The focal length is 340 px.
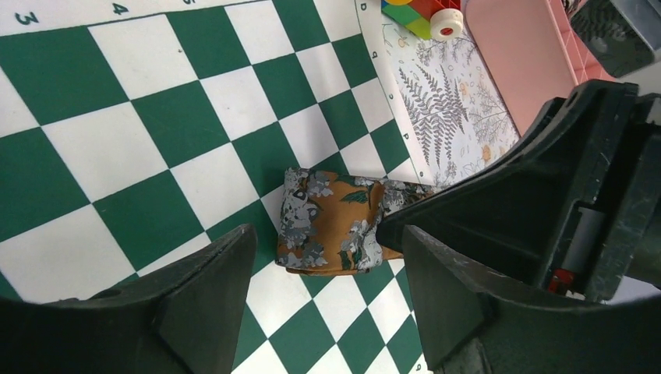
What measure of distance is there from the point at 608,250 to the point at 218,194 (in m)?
0.183

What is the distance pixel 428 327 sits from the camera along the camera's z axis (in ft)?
0.357

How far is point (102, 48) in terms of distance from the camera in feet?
0.513

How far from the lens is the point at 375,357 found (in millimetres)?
249

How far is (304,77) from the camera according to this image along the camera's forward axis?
9.11 inches

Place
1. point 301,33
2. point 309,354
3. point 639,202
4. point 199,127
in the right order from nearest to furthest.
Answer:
point 639,202, point 199,127, point 309,354, point 301,33

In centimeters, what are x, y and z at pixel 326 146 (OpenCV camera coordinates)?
(-0.4, -3.2, 23.9)

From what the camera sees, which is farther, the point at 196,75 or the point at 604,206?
the point at 196,75

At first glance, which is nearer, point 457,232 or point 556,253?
point 556,253

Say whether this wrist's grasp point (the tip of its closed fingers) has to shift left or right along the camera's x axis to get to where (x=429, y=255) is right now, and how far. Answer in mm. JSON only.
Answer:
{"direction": "right", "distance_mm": 33}

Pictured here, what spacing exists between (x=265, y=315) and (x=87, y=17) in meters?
0.176

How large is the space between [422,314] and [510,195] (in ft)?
0.261

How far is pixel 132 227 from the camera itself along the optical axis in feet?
0.517

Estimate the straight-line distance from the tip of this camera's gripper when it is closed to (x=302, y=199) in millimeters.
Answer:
35

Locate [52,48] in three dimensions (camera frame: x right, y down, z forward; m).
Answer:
(-0.122, -0.062, 0.145)

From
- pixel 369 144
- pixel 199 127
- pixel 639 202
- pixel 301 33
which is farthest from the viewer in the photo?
pixel 369 144

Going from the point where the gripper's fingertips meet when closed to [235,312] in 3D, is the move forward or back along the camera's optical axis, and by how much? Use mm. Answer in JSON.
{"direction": "back", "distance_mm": 32}

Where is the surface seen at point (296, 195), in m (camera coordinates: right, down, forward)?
(-0.019, 0.003, 0.180)

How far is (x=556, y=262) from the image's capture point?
0.147m

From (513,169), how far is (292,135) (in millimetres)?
131

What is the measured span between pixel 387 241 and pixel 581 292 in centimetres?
8.8

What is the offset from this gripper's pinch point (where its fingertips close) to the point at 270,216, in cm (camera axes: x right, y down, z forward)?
(-3.5, -0.3, 5.5)

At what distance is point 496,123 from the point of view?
422mm

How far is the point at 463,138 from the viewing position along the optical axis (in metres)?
0.364

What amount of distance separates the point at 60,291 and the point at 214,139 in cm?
9.8

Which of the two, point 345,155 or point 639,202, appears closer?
point 639,202

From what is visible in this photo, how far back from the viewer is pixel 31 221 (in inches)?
5.32
